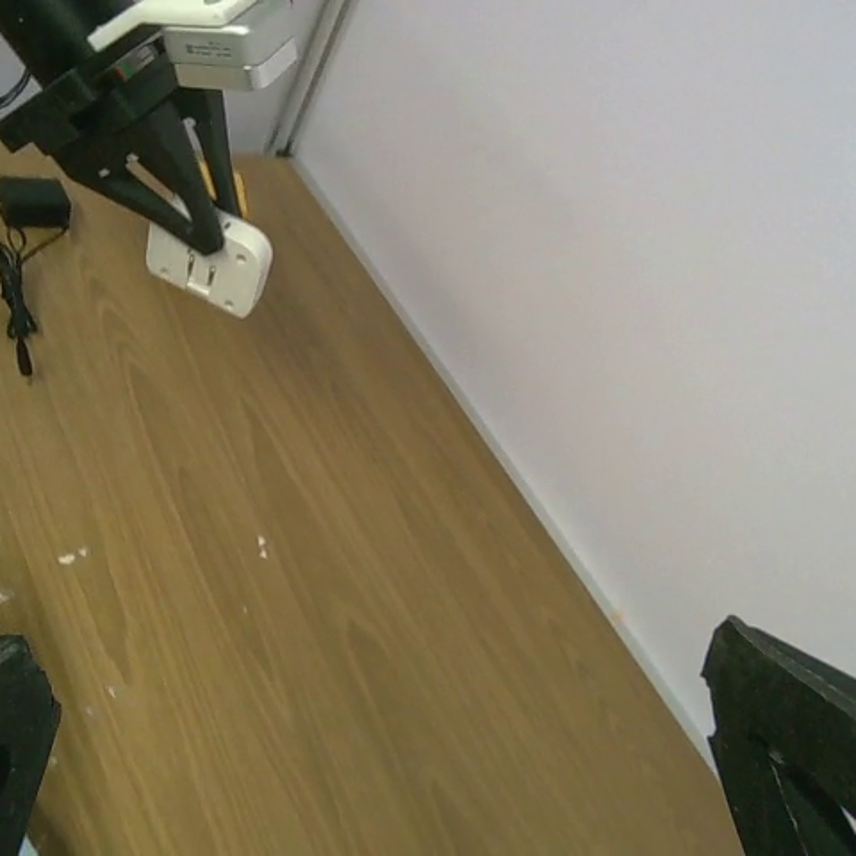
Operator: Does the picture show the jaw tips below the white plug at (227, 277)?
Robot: Yes.
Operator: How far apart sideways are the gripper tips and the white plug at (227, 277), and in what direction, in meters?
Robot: With respect to the gripper tips, the lateral displacement of the white plug at (227, 277) is 0.081 m left.
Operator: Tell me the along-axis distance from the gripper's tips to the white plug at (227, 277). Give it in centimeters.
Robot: Along the gripper's pointing direction, the white plug at (227, 277) lies ahead of the fingertips by 30.4 cm.
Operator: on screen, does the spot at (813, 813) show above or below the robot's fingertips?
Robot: The spot at (813, 813) appears below the robot's fingertips in the picture.
